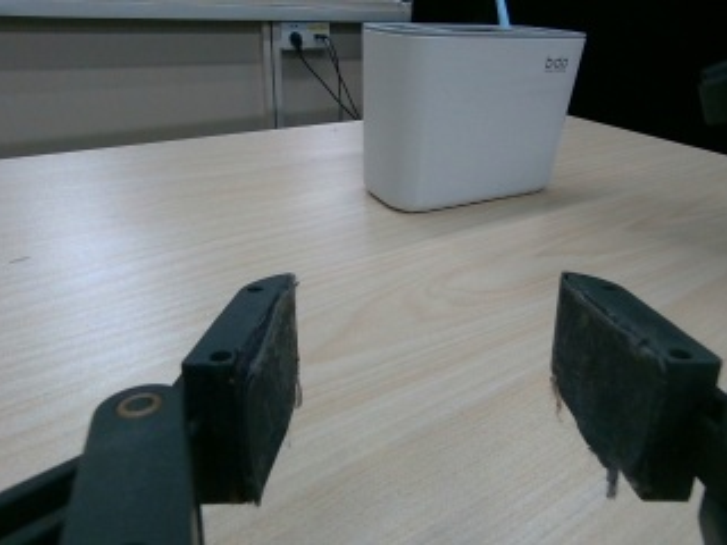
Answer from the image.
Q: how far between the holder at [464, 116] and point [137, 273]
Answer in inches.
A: 8.3 in
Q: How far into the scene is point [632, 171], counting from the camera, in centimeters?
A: 43.9 cm
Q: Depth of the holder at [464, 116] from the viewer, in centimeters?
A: 30.8 cm
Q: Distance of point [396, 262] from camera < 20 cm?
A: No
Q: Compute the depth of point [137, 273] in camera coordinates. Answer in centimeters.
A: 25.7 cm
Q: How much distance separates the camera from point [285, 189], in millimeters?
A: 370 mm
